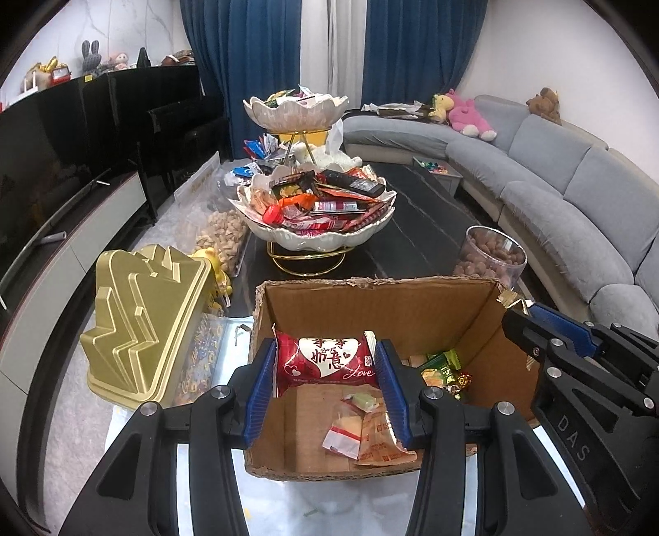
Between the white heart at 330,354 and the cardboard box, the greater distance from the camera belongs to the cardboard box.
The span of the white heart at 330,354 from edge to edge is 0.8 inches.
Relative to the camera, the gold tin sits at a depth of 8.3 inches.
